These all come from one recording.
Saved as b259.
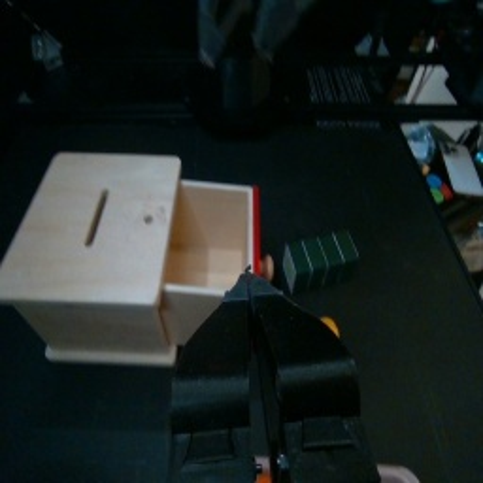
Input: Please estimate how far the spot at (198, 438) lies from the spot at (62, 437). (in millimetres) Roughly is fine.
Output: 317
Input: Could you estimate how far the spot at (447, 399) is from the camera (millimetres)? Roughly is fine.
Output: 336
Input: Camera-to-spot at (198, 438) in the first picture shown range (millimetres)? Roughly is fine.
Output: 70
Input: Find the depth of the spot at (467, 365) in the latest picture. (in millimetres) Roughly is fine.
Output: 357
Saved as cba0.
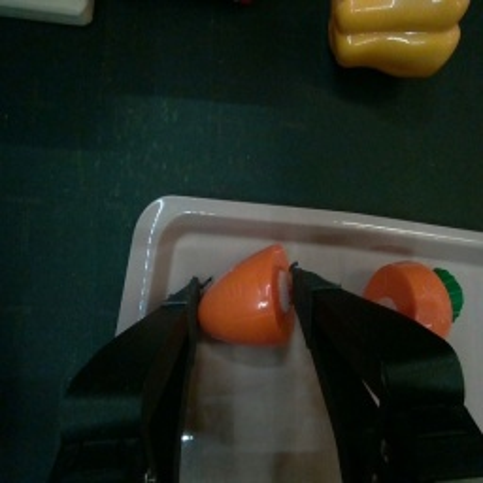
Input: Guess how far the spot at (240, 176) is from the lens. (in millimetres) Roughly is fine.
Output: 156
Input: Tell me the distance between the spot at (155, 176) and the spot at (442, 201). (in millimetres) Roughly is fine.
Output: 158
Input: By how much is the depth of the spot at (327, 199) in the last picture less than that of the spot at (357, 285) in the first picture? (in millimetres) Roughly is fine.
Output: 250
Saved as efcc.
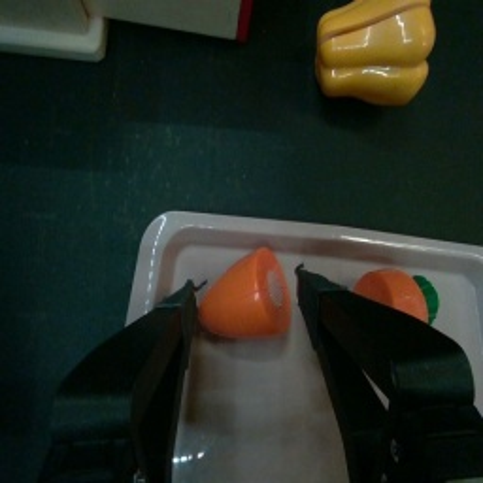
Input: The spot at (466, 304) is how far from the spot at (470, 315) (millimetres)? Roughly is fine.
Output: 5
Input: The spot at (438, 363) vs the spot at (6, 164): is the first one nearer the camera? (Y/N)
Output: Y
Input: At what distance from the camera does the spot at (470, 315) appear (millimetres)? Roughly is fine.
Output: 178
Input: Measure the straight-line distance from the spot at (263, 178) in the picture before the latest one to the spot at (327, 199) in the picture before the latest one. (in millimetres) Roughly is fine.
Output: 36
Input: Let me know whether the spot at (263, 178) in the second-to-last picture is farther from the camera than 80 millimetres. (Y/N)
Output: Y
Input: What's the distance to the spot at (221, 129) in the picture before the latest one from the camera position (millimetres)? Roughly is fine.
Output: 157
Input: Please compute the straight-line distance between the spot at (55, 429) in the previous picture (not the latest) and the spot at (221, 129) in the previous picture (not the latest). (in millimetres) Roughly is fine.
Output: 139
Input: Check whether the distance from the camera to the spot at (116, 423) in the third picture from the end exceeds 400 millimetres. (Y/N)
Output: N
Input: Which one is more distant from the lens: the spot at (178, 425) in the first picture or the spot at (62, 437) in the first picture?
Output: spot at (62, 437) in the first picture
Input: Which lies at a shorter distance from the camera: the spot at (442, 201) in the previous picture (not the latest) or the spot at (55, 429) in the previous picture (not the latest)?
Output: spot at (55, 429) in the previous picture (not the latest)
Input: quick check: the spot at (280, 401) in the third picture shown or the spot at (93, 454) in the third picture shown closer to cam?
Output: spot at (93, 454) in the third picture shown
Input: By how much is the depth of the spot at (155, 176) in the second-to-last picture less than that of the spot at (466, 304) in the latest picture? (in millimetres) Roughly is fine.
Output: 26
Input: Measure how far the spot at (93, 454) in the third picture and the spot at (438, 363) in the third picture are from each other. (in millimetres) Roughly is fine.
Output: 85
